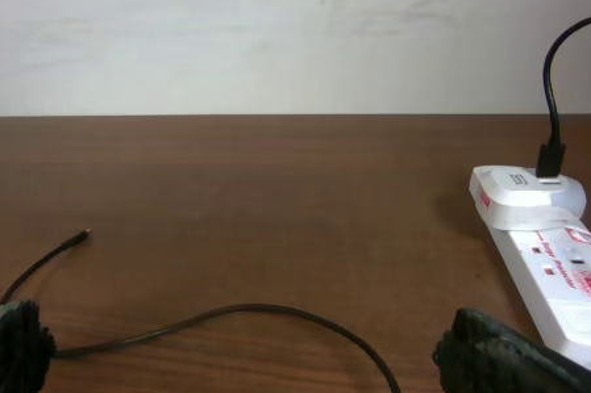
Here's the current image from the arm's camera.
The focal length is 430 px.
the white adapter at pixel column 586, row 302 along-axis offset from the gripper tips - 13.9 cm
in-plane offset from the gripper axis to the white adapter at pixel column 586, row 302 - 21.5 cm to the right, 11.9 cm down
